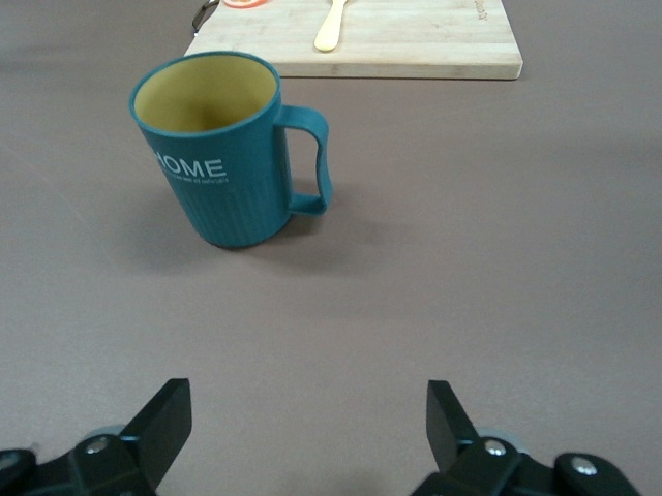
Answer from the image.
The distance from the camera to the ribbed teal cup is 21 centimeters.
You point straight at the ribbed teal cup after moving 4 centimeters left and 11 centimeters up.
